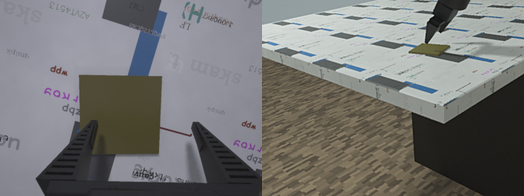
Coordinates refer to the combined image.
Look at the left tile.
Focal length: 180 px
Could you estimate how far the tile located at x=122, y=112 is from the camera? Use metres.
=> ~0.144 m
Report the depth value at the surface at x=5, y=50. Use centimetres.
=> ~13.7 cm
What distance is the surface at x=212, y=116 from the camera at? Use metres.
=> ~0.153 m
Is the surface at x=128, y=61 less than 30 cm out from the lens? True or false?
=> True
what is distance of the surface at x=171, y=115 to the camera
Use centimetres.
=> ~15.1 cm
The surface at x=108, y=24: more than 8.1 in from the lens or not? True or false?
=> False
